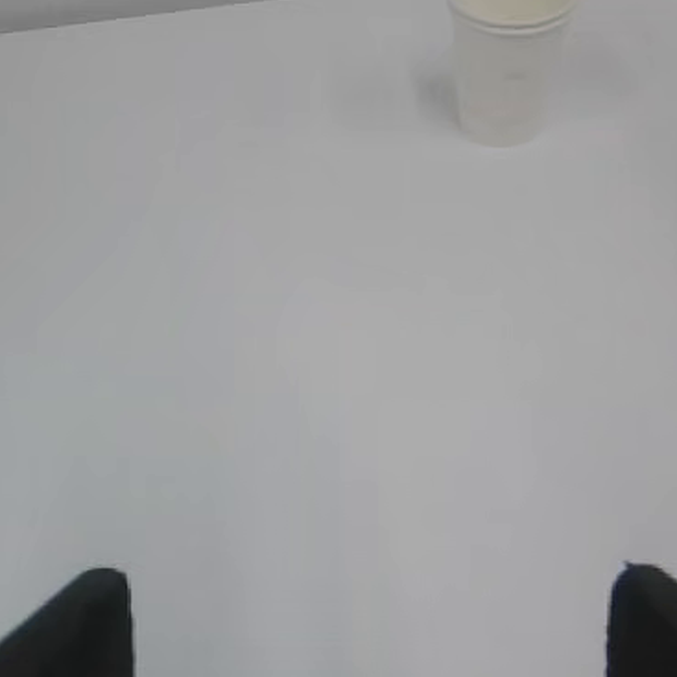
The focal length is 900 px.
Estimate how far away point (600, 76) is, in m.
0.60
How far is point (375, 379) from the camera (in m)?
0.45
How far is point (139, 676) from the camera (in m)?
0.36
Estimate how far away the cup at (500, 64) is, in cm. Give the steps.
Real size ~ 5.7 cm
Edge pixels: (454, 64), (554, 64)
Apparent size = 554 - 454 = 100 px
Depth = focal length * real size / apparent size = 900 * 5.7 / 100 = 51.3 cm
